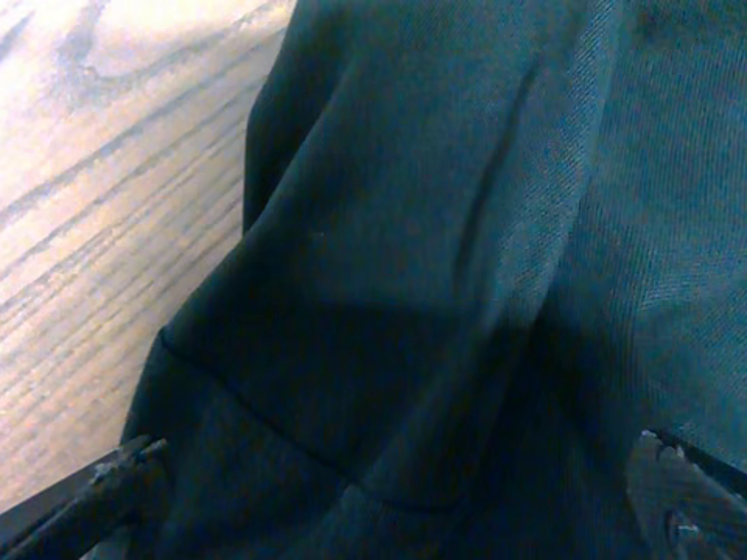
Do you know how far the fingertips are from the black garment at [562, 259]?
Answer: about 6.6 cm
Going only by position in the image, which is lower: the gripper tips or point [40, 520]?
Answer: point [40, 520]
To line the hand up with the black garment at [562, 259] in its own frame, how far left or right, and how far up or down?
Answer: right: 4.2 cm / up: 2.0 cm
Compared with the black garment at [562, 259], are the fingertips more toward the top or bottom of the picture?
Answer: bottom
